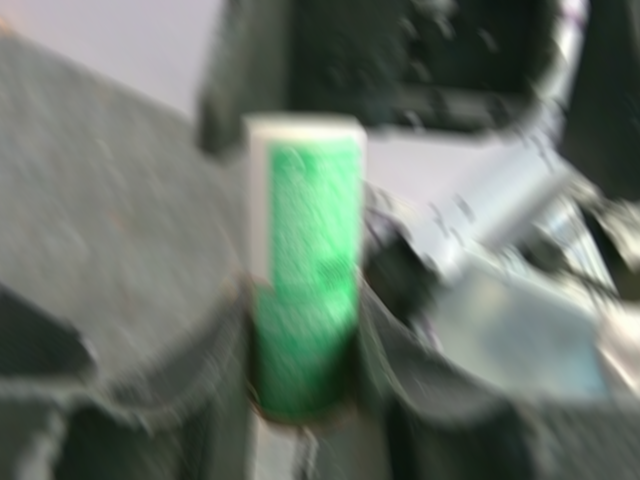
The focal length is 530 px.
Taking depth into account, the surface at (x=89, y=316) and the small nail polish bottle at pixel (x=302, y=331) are four hundred fifty-one millimetres apart.
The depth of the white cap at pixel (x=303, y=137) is ninety-two millimetres.
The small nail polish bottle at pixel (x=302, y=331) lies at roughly one hundred five millimetres from the camera.
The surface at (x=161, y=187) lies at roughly six hundred sixty millimetres from the camera.
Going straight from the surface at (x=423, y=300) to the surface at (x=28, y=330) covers three hundred sixty millimetres.
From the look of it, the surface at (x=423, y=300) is five hundred forty-two millimetres from the camera.
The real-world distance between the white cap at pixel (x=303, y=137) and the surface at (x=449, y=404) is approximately fifty millimetres.
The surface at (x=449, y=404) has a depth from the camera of sixty-nine millimetres.
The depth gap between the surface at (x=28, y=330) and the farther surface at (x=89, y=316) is one hundred three millimetres.
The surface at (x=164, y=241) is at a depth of six hundred two millimetres.
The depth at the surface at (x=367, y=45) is one hundred seventy-three millimetres.
